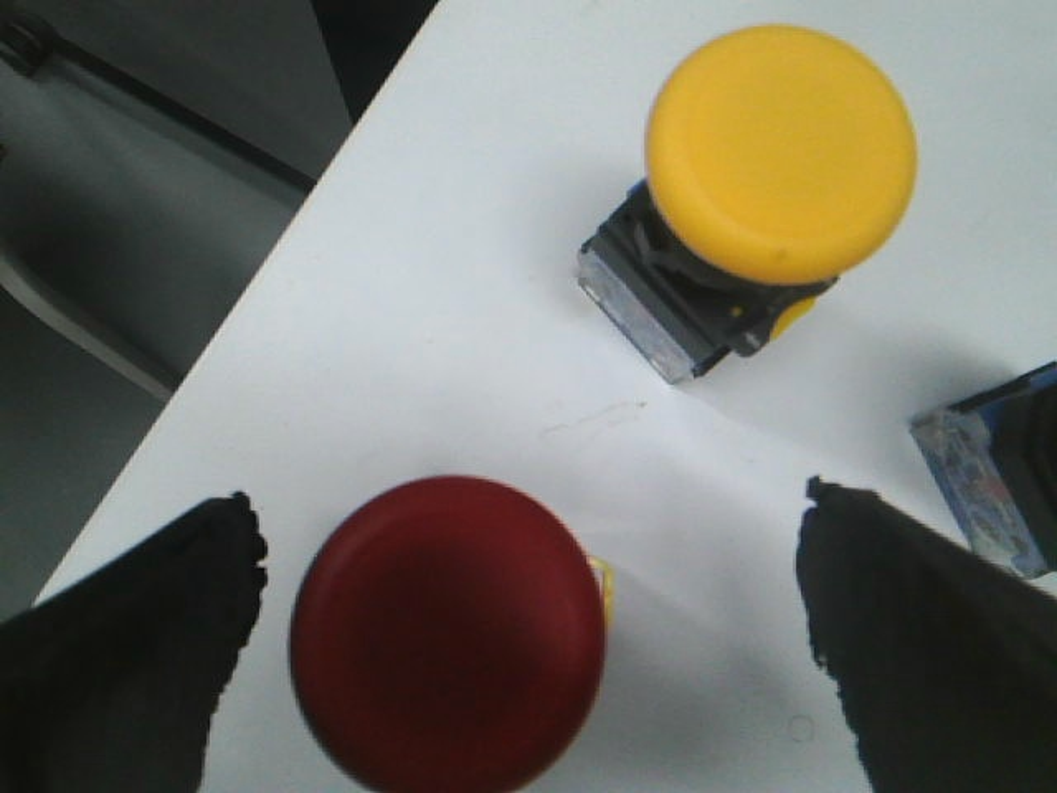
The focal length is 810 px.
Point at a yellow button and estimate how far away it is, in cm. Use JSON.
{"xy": [783, 152], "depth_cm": 11.2}
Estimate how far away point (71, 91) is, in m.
0.973
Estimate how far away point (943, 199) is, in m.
0.195
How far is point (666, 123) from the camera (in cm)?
11.3
